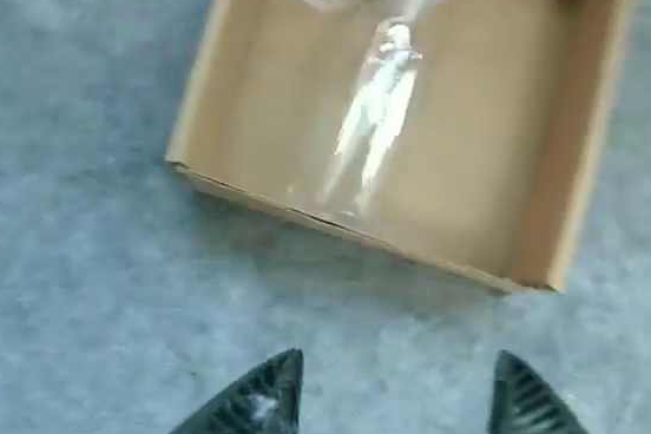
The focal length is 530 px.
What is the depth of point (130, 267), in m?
0.228
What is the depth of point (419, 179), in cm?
24.2
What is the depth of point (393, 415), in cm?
23.3
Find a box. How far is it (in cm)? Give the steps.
Position in the image: (554, 210)
Endpoints: (199, 48), (602, 146)
Apparent span = √((602 − 199)² + (146 − 48)²) = 415 px
True span ≈ 15.7 cm
Distance from the camera = focal length × true span / apparent span = 530 × 15.7 / 415 = 20.1 cm
